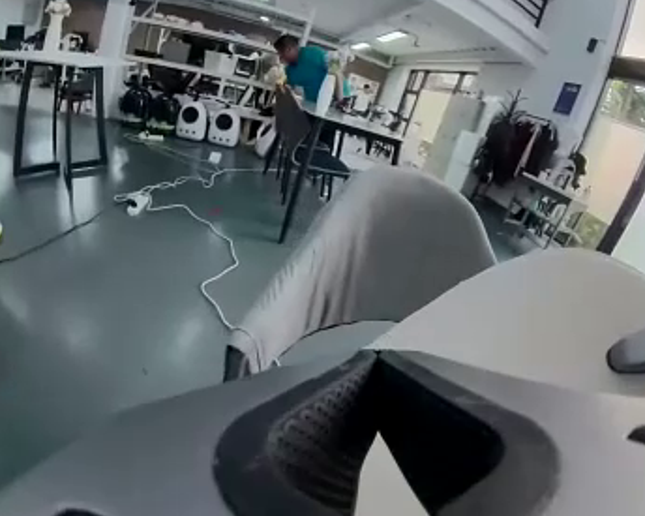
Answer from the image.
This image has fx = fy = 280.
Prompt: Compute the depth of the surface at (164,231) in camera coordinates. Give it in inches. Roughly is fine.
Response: 55 in

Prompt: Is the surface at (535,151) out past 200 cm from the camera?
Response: Yes

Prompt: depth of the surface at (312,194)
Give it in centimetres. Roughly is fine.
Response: 233 cm

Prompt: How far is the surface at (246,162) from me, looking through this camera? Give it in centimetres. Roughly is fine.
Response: 261 cm

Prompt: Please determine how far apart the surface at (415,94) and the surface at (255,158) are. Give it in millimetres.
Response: 4176 mm

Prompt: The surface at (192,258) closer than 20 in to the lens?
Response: No

